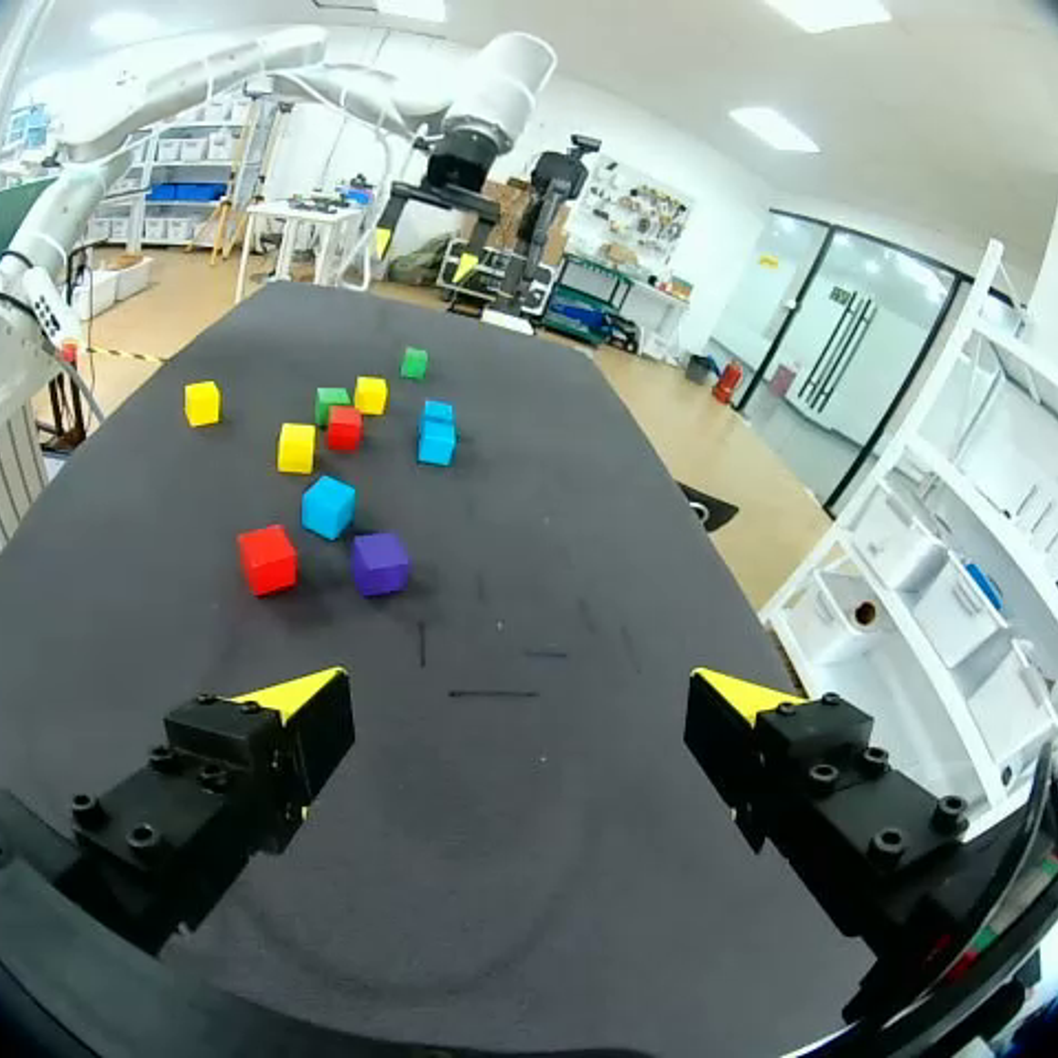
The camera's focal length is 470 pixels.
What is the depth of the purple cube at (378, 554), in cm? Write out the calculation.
Real size: about 4.1 cm
Endpoints: (375, 533), (385, 594)
Size in the image = sqrt((385 - 375)^2 + (594 - 533)^2) = 62 px
Depth = focal length * real size / size in the image = 470 * 4.1 / 62 = 31.1 cm
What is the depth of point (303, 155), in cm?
278.1
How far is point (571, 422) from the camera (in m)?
0.626
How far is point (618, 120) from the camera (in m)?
3.080
